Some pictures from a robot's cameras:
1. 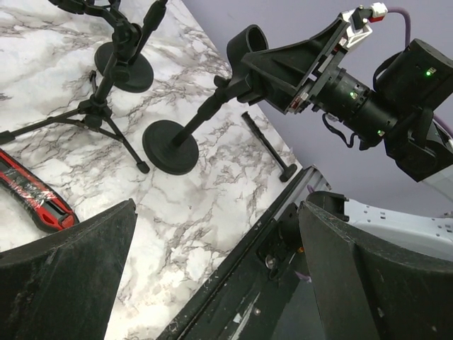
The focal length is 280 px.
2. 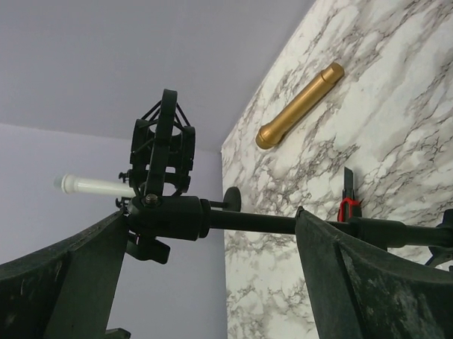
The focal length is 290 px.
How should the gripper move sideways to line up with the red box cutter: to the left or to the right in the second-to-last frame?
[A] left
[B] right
A
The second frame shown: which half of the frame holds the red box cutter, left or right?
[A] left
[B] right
B
